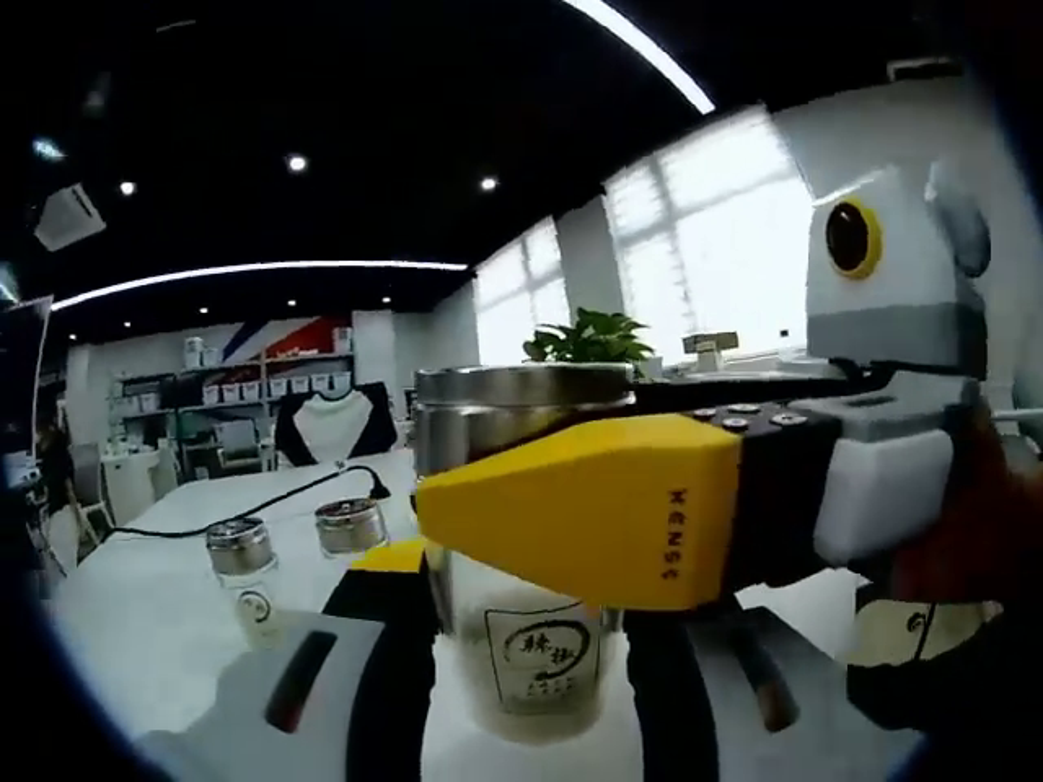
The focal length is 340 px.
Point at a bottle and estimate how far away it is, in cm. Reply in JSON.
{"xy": [530, 644], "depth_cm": 7.6}
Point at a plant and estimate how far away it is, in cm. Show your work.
Position in the image: (590, 339)
Edge pixels: (533, 335), (639, 335)
Size in the image = 639 - 533 = 106 px
Real size ≈ 31.4 cm
Depth = focal length · real size / size in the image = 340 · 31.4 / 106 = 100.7 cm
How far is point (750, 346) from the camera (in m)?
1.989
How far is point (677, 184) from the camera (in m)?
2.188
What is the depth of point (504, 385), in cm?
6.8
